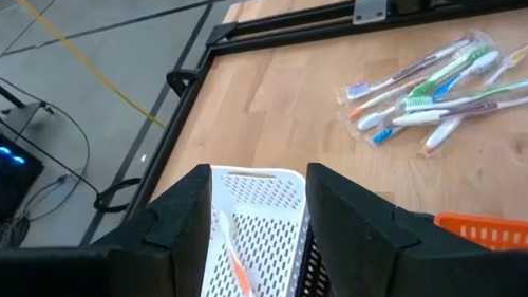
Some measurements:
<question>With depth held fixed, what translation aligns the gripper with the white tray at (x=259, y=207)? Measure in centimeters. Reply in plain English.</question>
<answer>Centering the claw on the white tray at (x=259, y=207) means moving it 3.3cm to the right and 20.4cm down.</answer>
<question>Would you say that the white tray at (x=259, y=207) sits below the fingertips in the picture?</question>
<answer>Yes.</answer>
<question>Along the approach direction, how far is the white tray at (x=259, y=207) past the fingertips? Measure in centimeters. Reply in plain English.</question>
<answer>Depth-wise, along the approach, the white tray at (x=259, y=207) lies in front of the fingers by 27.3cm.</answer>
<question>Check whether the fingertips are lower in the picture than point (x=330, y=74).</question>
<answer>Yes.</answer>
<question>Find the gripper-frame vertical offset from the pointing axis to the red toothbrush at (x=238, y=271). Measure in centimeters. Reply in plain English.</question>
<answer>In the end effector's frame, the red toothbrush at (x=238, y=271)'s up/down displacement from the approach line is 24.1cm down.</answer>
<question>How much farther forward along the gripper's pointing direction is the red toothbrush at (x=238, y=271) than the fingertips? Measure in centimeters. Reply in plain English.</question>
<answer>In the pointing direction, the distance still to close between the jaws and the red toothbrush at (x=238, y=271) is 20.5cm.</answer>
